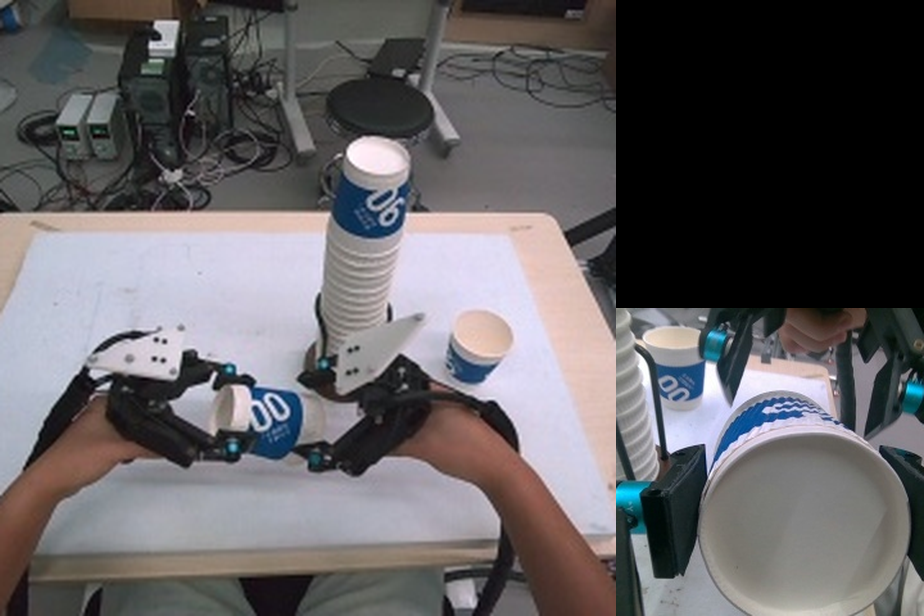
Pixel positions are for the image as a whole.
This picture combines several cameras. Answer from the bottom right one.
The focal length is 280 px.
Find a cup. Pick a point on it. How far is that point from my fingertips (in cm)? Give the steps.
Where the fingertips would meet: at (789, 480), depth ~ 11.4 cm
Cup: at (802, 520), depth ~ 7.8 cm
Ahead = object depth - fingertip depth = 7.8 - 11.4 = -3.6 cm
Right of the fingertips ~ 0.1 cm
Down from the fingertips ~ 0.9 cm
Total distance = sqrt(ahead**2 + right**2 + down**2) = sqrt((-3.6)**2 + 0.1**2 + 0.9**2) = 3.7 cm
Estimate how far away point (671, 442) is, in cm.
34.1
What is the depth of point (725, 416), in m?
0.393
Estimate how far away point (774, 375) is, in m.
0.513
